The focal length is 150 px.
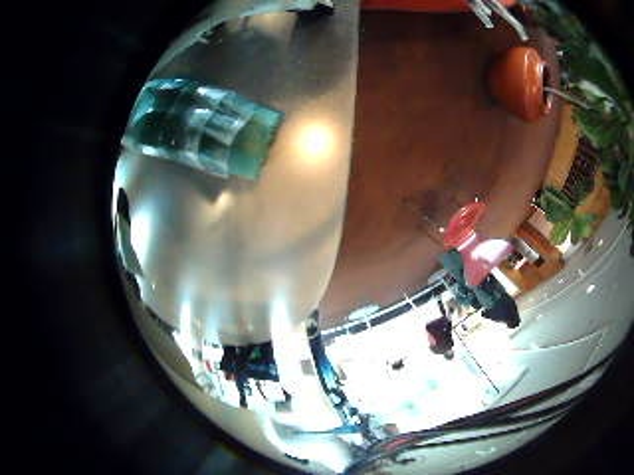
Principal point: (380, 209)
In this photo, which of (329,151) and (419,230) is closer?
(329,151)

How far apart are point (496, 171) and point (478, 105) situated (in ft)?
3.18

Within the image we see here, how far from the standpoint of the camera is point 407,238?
1.53 m

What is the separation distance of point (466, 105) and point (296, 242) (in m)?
1.35

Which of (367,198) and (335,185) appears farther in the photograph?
(367,198)

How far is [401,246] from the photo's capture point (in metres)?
1.57

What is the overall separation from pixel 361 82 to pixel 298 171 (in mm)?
822

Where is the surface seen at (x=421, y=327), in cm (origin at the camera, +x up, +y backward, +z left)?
(-250.7, -256.1, -85.1)

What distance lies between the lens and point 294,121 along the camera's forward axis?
58 mm

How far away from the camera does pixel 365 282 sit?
5.705ft

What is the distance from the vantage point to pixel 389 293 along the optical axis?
2327 mm

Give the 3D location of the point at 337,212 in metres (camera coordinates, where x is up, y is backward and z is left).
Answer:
(-0.002, -0.098, 0.029)

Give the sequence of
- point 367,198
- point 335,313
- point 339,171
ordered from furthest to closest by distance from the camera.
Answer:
point 335,313
point 367,198
point 339,171

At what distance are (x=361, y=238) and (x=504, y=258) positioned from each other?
47.01 inches

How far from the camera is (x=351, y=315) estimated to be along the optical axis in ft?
7.62

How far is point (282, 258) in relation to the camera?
99mm

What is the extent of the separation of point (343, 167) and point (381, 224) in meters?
1.18

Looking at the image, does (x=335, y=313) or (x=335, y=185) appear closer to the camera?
(x=335, y=185)

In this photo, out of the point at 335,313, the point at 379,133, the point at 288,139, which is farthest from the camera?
the point at 335,313

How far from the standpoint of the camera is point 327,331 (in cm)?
237.4

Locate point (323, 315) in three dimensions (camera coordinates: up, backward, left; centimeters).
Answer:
(-166.9, -192.6, 89.1)

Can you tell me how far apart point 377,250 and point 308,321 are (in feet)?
3.73

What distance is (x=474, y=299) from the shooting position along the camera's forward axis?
1871mm
